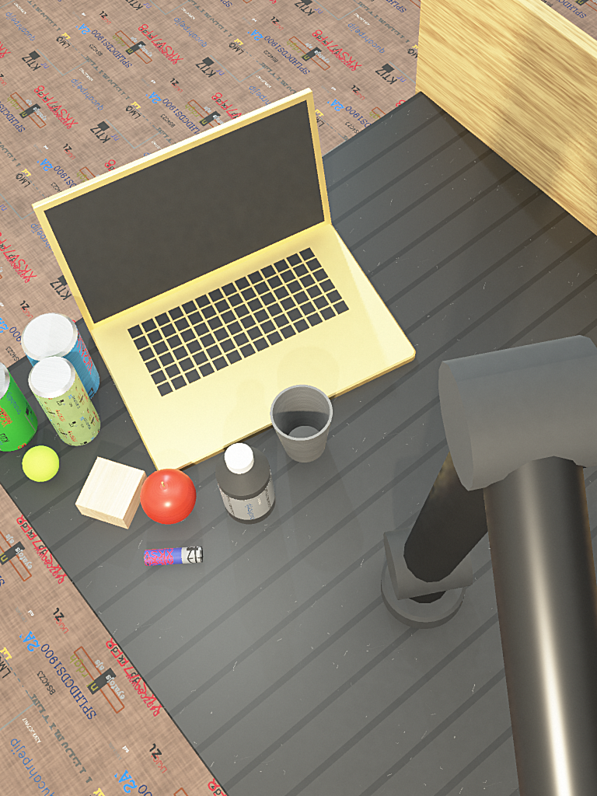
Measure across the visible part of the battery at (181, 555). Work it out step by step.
True span ≈ 6.6 cm
Opposite edges: (144, 557), (202, 554)
Span in the image = √((202 − 144)² + (557 − 554)²) = 58 px
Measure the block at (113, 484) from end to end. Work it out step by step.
True span ≈ 6.8 cm
Opposite edges: (102, 520), (120, 464)
Span in the image = √((120 − 102)² + (520 − 464)²) = 59 px
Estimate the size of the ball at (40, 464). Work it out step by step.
True span ≈ 4.1 cm
Opposite edges: (22, 464), (58, 464)
Span in the image = 58 − 22 = 36 px
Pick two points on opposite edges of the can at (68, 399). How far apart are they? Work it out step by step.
True span ≈ 5.1 cm
Opposite edges: (44, 411), (85, 391)
Span in the image = √((85 − 44)² + (411 − 391)²) = 46 px
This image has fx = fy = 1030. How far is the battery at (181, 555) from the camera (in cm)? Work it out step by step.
Depth = focal length × true span ÷ span in the image = 1030 × 6.6 ÷ 58 = 117.2 cm
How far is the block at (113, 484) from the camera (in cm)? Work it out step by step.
Depth = focal length × true span ÷ span in the image = 1030 × 6.8 ÷ 59 = 118.7 cm
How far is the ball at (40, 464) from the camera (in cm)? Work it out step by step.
Depth = focal length × true span ÷ span in the image = 1030 × 4.1 ÷ 36 = 117.3 cm
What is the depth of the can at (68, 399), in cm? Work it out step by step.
Depth = focal length × true span ÷ span in the image = 1030 × 5.1 ÷ 46 = 114.2 cm
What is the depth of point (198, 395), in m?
1.267
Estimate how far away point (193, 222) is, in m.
1.268
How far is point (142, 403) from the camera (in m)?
1.266
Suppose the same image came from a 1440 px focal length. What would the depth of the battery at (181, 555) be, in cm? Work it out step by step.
Depth = focal length × true span ÷ span in the image = 1440 × 6.6 ÷ 58 = 163.9 cm
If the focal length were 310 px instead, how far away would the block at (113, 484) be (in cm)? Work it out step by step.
Depth = focal length × true span ÷ span in the image = 310 × 6.8 ÷ 59 = 35.7 cm
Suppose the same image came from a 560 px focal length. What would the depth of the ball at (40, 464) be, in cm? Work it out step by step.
Depth = focal length × true span ÷ span in the image = 560 × 4.1 ÷ 36 = 63.8 cm
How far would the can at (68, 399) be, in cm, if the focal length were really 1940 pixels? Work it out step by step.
Depth = focal length × true span ÷ span in the image = 1940 × 5.1 ÷ 46 = 215.1 cm
